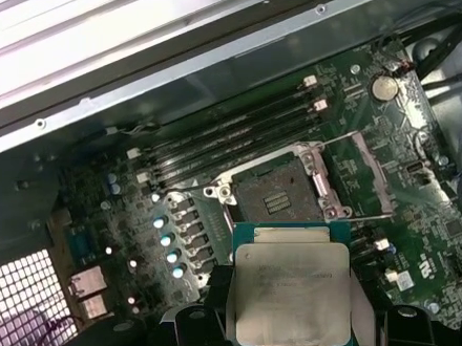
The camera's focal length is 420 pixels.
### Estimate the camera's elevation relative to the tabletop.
roughly 35.0 cm

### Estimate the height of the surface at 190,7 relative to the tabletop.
roughly 0.0 cm

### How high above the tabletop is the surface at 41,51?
roughly 0.0 cm

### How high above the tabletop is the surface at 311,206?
roughly 1.9 cm

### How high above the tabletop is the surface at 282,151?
roughly 1.8 cm

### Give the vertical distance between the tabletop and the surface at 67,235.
roughly 2.8 cm

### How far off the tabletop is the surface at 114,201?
roughly 1.7 cm

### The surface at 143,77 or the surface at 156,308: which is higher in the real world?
the surface at 143,77

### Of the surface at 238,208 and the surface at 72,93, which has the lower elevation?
the surface at 238,208

